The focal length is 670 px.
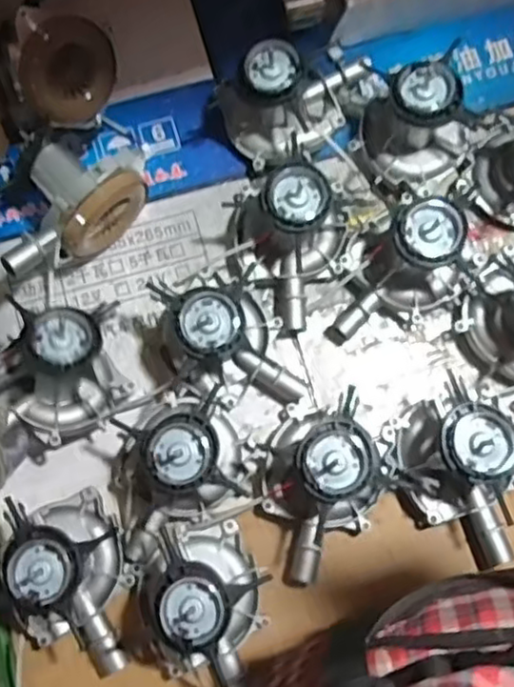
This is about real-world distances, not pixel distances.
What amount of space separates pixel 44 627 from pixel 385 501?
12.97 inches

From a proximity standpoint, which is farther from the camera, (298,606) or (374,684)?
(298,606)

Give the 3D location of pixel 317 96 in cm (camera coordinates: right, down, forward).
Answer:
(6.2, -25.3, 68.5)

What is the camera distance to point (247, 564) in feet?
1.99

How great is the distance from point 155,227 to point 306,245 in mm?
157

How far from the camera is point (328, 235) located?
26.14 inches

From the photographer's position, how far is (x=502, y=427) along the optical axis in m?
0.56

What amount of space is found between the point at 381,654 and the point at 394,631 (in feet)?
0.07

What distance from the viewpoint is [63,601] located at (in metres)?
0.52

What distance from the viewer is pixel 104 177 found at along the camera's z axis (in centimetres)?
57.2

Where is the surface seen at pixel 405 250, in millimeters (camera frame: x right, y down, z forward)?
(130, -82, 590)

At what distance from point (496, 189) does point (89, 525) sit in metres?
0.51

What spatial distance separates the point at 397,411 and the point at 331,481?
0.483 feet

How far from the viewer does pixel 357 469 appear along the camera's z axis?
0.55 meters

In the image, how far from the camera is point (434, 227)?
0.58m

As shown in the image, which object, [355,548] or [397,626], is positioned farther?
[355,548]

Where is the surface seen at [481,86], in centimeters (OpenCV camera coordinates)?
(24.0, -27.6, 72.5)

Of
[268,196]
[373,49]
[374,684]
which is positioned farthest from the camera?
[373,49]

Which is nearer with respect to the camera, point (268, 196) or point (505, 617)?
point (505, 617)

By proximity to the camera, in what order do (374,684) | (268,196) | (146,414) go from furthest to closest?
1. (146,414)
2. (268,196)
3. (374,684)

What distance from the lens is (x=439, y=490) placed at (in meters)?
0.62

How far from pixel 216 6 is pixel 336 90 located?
0.17 meters

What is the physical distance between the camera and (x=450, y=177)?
685mm
